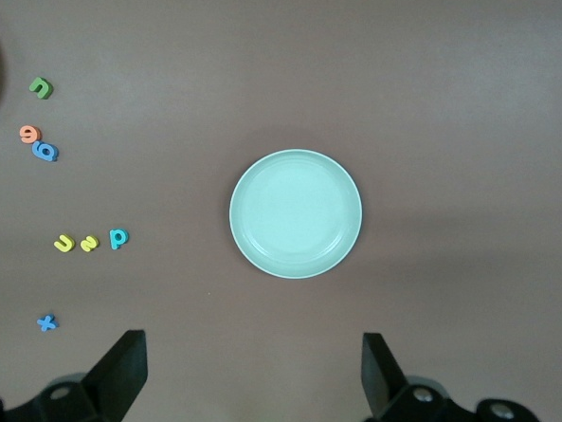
Operator: Depth to the surface at (278, 229), please. Roughly is fine.
Robot: Depth: 23 in.
Operator: which one closer to camera, the surface at (206, 156) or the surface at (385, 347)?
Robot: The surface at (385, 347) is closer.
Operator: From this vantage point, how far off is the surface at (465, 44)? Roughly is fine.
Robot: I'd say 21 in.
Operator: Range to the surface at (456, 266)? Roughly is fine.
Robot: 23 in, roughly.
Operator: What distance is there between the surface at (465, 44) and the surface at (278, 229)? Roughly is fine.
Robot: Straight line: 15 in.
Operator: Please report the distance between the lens and the surface at (112, 19). Roughly is fine.
Robot: Approximately 20 in.
Operator: If I'm looking through this camera, how far away is the surface at (272, 285)? Roughly is fine.
Robot: Depth: 24 in.
